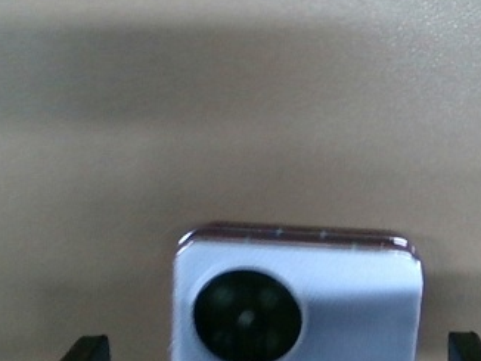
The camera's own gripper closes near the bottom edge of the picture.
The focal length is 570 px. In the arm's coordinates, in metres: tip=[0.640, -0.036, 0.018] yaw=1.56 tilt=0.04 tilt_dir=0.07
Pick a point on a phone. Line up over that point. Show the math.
Phone: pixel (295, 348)
Spot straight below the gripper: (281, 330)
Offset right in the image ≈ 0.004 m
Offset up in the image ≈ -0.006 m
Image right, in the arm's axes = (cos(yaw), sin(yaw)) = (cos(1.56), sin(1.56)) = (0.011, 1.000)
Image up, in the arm's axes = (-sin(yaw), cos(yaw)) = (-1.000, 0.011)
Move = offset right · image right + offset up · image up = 0.004 · (0.011, 1.000) + (-0.006) · (-1.000, 0.011) = (0.006, 0.004) m
Target = tip + move = (0.640, -0.036) + (0.006, 0.004) = (0.646, -0.032) m
Distance to move = √(0.006² + 0.004²) = 0.007 m
Lined up before the move (within 0.02 m)? 0.007 < 0.02, so yes
